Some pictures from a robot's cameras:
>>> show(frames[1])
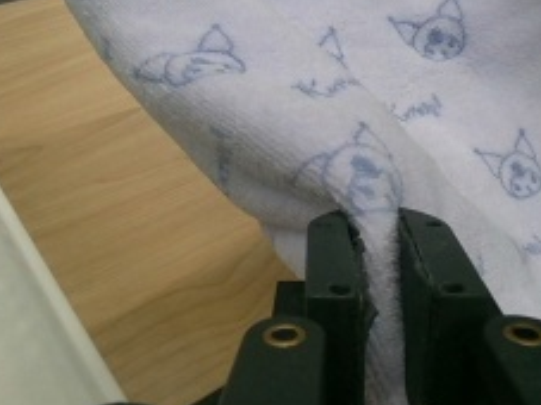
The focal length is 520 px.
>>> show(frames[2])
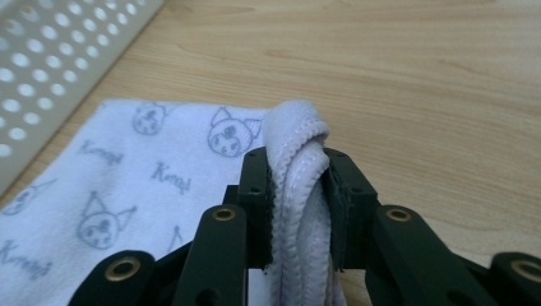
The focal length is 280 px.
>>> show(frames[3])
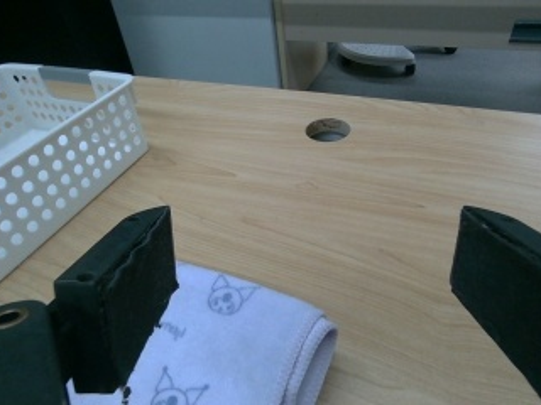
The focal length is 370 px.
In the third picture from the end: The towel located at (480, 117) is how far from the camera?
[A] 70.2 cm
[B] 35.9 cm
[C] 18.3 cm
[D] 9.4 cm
C
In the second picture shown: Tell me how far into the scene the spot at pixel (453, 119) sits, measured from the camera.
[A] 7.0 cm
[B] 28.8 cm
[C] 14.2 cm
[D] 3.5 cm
C
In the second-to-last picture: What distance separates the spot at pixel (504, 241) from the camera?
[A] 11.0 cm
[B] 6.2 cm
A
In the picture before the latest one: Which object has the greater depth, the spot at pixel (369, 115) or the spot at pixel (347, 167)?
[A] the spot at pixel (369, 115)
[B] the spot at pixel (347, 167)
A
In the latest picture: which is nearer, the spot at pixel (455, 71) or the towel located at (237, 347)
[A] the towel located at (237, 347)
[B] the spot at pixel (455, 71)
A
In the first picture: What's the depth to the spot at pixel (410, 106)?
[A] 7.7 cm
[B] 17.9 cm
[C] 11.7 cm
B
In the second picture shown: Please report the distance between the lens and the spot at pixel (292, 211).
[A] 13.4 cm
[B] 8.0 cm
B
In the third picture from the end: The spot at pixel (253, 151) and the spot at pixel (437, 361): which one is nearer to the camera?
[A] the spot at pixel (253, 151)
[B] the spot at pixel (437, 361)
B
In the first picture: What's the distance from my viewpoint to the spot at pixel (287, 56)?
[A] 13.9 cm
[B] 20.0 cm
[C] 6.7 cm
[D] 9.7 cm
A
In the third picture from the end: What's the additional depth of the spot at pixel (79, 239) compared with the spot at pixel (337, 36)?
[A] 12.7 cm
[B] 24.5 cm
A
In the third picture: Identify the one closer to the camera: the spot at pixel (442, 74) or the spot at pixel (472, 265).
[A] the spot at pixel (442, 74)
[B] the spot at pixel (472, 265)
B
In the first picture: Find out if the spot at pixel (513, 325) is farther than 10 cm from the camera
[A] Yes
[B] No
B
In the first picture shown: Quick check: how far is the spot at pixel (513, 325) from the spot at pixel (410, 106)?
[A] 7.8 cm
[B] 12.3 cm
B
